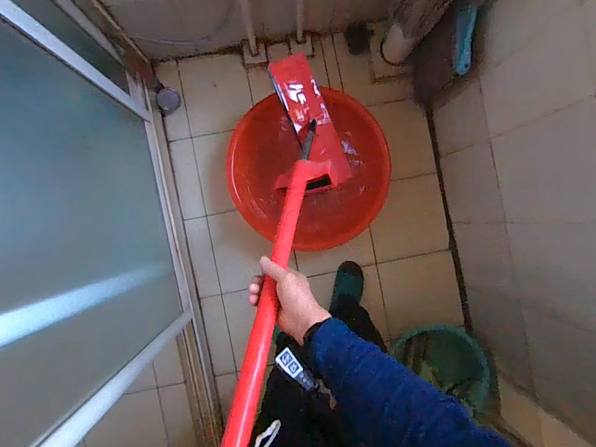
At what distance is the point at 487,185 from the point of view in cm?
99.7

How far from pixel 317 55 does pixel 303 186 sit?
2.494 ft

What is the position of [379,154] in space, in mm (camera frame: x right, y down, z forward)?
(258, -220, 1055)

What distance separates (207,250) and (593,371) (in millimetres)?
1107

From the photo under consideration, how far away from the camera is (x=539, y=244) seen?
2.836ft

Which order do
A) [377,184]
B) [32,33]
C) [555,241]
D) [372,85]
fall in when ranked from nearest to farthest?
[32,33] → [555,241] → [377,184] → [372,85]

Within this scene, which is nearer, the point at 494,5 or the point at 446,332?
the point at 494,5

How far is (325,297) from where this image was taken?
117.5cm

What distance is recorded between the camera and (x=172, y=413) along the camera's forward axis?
3.716 feet

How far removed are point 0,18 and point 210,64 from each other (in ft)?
2.019

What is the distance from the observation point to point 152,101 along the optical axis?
3.722 feet

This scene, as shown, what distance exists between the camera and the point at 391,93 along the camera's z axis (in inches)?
48.13

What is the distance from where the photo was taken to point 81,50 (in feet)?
3.012

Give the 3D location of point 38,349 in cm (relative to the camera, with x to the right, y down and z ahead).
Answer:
(-52.0, 25.2, 66.5)

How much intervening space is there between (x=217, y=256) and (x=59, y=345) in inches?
21.24

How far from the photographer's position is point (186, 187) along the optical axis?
3.770 feet

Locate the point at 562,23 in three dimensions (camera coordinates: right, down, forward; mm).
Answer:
(534, -404, 670)

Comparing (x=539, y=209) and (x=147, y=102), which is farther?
(x=147, y=102)

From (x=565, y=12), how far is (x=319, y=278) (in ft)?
3.076

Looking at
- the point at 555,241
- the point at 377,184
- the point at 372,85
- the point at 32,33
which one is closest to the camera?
the point at 32,33

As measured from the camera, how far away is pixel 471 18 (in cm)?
79.5

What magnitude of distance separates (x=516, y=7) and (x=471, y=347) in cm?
100.6

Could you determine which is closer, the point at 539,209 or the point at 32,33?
the point at 32,33
